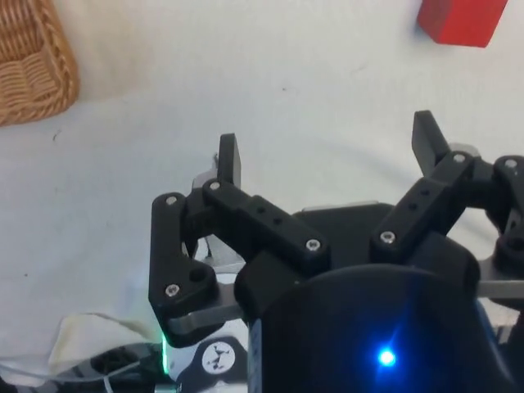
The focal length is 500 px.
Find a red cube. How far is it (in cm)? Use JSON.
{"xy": [453, 22], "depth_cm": 41.3}
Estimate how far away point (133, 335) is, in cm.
71.3
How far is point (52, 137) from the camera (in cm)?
49.1
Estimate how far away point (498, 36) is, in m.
0.48
